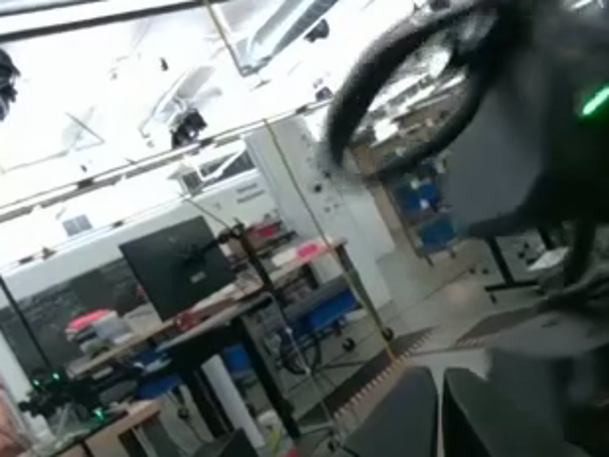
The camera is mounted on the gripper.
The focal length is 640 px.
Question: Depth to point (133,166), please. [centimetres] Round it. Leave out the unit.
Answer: 513

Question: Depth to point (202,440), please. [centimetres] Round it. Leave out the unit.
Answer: 335

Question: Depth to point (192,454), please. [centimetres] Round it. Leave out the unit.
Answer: 278

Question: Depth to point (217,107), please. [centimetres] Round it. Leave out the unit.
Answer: 546

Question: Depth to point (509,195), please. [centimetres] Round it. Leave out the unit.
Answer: 20

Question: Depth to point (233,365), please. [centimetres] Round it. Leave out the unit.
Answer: 407

